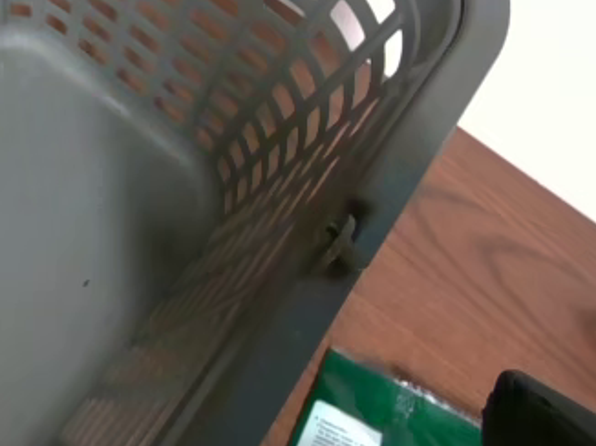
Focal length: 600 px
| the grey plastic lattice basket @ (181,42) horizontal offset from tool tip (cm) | 2.0 to the left |
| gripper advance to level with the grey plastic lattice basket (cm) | 32.0 |
